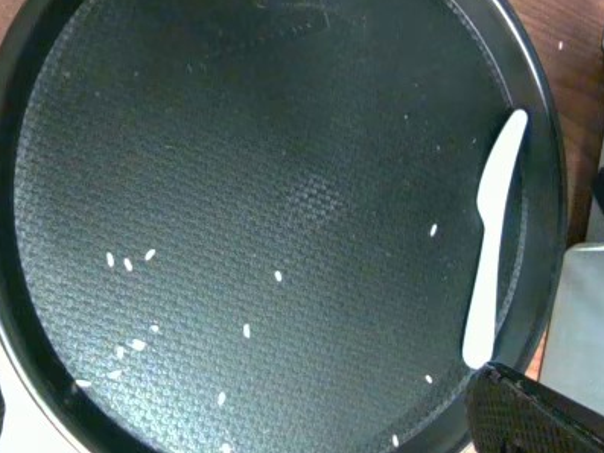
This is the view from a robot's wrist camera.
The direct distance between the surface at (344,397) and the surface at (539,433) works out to 23.2cm.
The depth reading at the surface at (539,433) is 8.1cm.
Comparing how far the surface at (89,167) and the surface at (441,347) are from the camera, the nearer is the surface at (89,167).
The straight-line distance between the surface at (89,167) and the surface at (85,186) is 0.9cm.
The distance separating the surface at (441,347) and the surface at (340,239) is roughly 10.4cm.
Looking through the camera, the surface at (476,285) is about 34.6cm away.
